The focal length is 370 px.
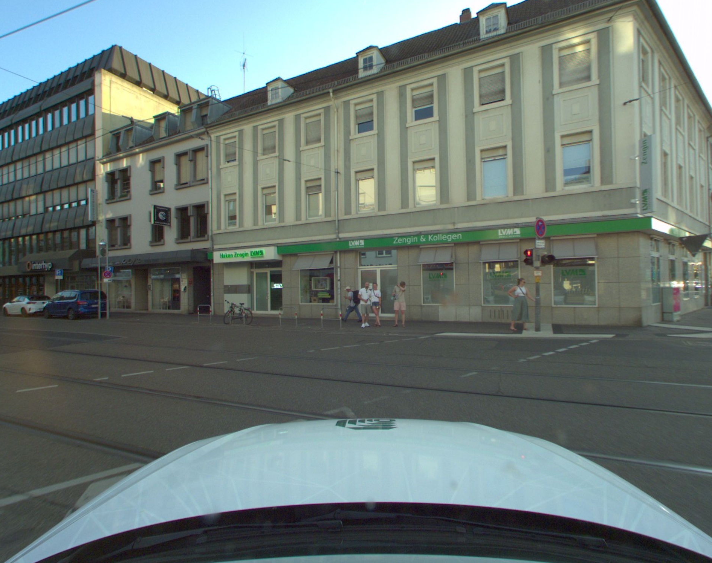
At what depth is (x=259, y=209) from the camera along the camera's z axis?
2030 cm

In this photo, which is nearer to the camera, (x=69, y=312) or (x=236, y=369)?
(x=236, y=369)

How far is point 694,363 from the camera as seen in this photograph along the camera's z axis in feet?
22.8

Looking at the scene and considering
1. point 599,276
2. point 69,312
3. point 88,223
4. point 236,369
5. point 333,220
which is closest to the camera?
point 236,369

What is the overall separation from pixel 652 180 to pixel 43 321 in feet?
103

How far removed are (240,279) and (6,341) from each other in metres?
10.2

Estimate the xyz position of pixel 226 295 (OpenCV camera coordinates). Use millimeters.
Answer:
(-7480, 787, 21329)

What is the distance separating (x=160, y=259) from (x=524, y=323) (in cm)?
1999

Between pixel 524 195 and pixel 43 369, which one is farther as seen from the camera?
pixel 524 195

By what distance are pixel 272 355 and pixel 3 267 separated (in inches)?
1614

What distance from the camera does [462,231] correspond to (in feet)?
49.7

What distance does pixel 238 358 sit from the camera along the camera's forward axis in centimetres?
834

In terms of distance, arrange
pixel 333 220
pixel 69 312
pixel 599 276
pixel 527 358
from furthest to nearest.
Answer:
pixel 69 312, pixel 333 220, pixel 599 276, pixel 527 358

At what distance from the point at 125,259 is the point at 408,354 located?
878 inches

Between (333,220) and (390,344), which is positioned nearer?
(390,344)

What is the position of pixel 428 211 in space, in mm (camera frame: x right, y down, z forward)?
(3172, -3020, 15842)

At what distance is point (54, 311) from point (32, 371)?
1863 cm

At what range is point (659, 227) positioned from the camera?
40.5ft

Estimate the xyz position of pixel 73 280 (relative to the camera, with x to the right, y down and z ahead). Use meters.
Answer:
(-25.28, -0.05, 33.02)

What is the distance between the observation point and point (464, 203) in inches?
597

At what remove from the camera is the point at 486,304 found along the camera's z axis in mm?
14758

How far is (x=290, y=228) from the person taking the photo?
761 inches

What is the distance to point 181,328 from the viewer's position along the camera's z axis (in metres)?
16.9
